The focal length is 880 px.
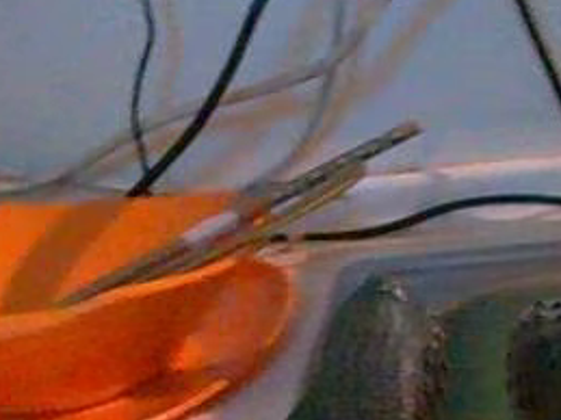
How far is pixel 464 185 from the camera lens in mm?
532

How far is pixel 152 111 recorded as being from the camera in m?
0.540

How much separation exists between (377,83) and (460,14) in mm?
63

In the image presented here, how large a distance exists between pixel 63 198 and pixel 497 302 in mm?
280

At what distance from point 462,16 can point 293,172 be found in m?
0.141

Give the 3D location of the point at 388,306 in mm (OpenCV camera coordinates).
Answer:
(12, 10, 92)

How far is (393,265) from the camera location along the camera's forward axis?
1.578 feet

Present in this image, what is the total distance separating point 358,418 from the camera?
72 millimetres

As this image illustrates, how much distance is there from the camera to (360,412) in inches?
2.86

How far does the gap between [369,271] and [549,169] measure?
0.446ft

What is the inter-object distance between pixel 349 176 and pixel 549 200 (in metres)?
0.216

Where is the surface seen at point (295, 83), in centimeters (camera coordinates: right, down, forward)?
(1.1, -7.3, 51.4)

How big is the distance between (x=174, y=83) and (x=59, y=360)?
0.244 meters

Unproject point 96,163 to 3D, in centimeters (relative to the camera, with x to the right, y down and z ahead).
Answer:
(-10.9, -2.8, 55.7)

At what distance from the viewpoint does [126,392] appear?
0.371 metres

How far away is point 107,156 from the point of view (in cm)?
55.4

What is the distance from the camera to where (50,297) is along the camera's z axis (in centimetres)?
45.0

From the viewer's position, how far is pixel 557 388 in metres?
0.081
